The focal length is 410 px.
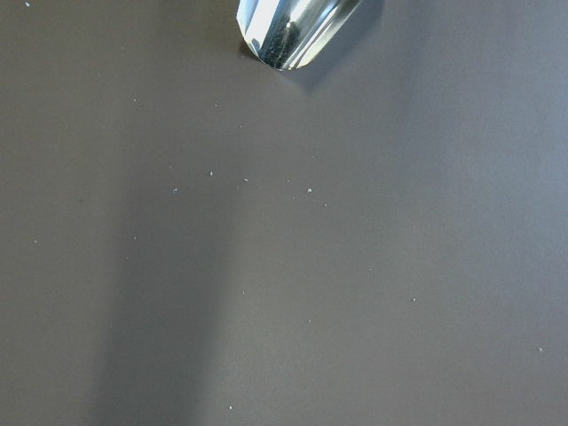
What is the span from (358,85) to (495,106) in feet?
0.37

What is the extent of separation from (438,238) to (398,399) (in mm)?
136

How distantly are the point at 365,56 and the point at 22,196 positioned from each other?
0.993 feet

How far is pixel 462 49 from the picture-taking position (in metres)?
0.33

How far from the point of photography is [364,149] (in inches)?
13.09

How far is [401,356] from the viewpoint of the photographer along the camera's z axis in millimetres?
334

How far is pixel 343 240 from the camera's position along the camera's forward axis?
13.14 inches

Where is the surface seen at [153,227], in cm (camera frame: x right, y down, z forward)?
(-10.8, 1.3, 33.6)

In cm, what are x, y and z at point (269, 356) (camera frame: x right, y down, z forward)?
(-1.3, 11.9, 33.6)

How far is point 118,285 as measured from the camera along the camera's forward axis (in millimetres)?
337

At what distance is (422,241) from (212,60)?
22.5cm

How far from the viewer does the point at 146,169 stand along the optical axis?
336mm

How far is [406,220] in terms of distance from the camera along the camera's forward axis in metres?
0.33

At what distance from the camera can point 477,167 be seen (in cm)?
33.1

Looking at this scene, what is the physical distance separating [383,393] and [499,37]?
0.30 metres

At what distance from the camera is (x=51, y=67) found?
13.21 inches

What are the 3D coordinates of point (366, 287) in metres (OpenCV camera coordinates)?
(0.067, 0.062, 0.334)

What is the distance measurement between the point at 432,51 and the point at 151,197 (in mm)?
257
